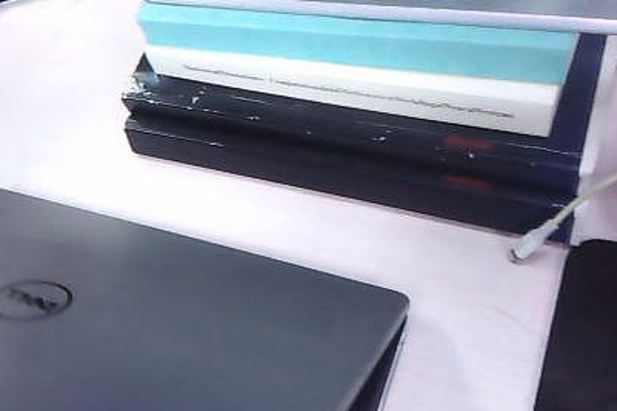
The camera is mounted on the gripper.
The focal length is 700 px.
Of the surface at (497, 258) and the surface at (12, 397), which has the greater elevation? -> the surface at (12, 397)
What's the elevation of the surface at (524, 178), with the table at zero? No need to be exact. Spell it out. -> three centimetres
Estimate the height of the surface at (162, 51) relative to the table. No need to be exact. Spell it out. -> seven centimetres
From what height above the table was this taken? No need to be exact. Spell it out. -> thirty-six centimetres
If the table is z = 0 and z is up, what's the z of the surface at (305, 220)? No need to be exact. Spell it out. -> zero centimetres
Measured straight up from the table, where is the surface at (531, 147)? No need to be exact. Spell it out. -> five centimetres
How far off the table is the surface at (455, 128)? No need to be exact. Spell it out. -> five centimetres
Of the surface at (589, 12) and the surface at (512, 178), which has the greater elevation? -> the surface at (589, 12)
